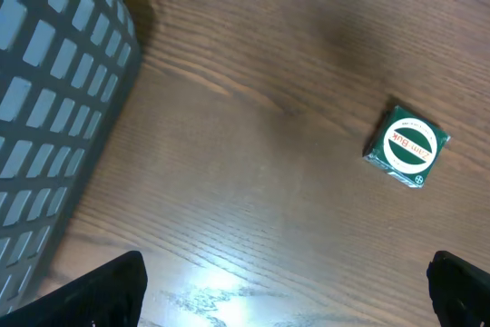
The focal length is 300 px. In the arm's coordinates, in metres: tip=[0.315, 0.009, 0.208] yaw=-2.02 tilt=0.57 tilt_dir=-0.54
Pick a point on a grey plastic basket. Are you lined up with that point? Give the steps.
Grey plastic basket: at (46, 108)
Where the gripper would land: (270, 217)
Gap right in the image ≈ -0.156 m
Gap up in the image ≈ 0.079 m
Image right, in the arm's axes = (cos(yaw), sin(yaw)) = (cos(-2.02), sin(-2.02)) = (-0.434, -0.901)
Image up, in the arm's axes = (-sin(yaw), cos(yaw)) = (0.901, -0.434)
Move = gap right × image right + gap up × image up = -0.156 × (-0.434, -0.901) + 0.079 × (0.901, -0.434) = (0.139, 0.106) m
Target = tip + move = (0.315, 0.009) + (0.139, 0.106) = (0.454, 0.115) m
Length of the move = √(0.139² + 0.106²) = 0.175 m
Lined up (within 0.02 m)? 0.175 ≥ 0.02, so no
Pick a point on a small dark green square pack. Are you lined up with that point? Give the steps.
Small dark green square pack: at (408, 146)
Where the gripper would land: (270, 217)
Gap right in the image ≈ 0.138 m
Gap up in the image ≈ 0.074 m
Image right, in the arm's axes = (cos(yaw), sin(yaw)) = (cos(-2.02), sin(-2.02)) = (-0.434, -0.901)
Image up, in the arm's axes = (-sin(yaw), cos(yaw)) = (0.901, -0.434)
Move = gap right × image right + gap up × image up = 0.138 × (-0.434, -0.901) + 0.074 × (0.901, -0.434) = (0.007, -0.156) m
Target = tip + move = (0.315, 0.009) + (0.007, -0.156) = (0.322, -0.147) m
Length of the move = √(0.007² + (-0.156)²) = 0.156 m
Lined up (within 0.02 m)? 0.156 ≥ 0.02, so no
